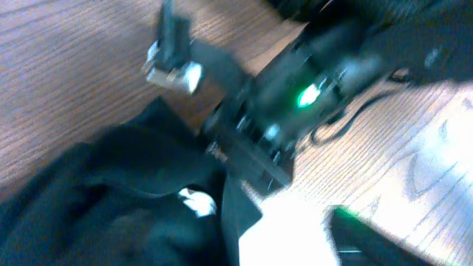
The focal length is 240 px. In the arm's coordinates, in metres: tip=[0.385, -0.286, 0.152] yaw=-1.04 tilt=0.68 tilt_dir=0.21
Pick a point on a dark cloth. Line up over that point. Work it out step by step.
Dark cloth: pixel (99, 213)
Going straight down, the gripper lands at: (199, 192)
Gap right in the image ≈ -0.088 m
Gap up in the image ≈ -0.018 m
Image right, in the arm's axes = (cos(yaw), sin(yaw)) = (cos(-1.04), sin(-1.04)) = (0.506, -0.862)
Image up, in the arm's axes = (-sin(yaw), cos(yaw)) = (0.862, 0.506)
Move = gap right · image right + gap up · image up = -0.088 · (0.506, -0.862) + (-0.018) · (0.862, 0.506) = (-0.060, 0.067) m
Target = tip + move = (0.385, -0.286) + (-0.060, 0.067) = (0.325, -0.219) m
Distance to move = √((-0.060)² + 0.067²) = 0.090 m
Lined up before the move (within 0.02 m)? 0.090 ≥ 0.02, so no
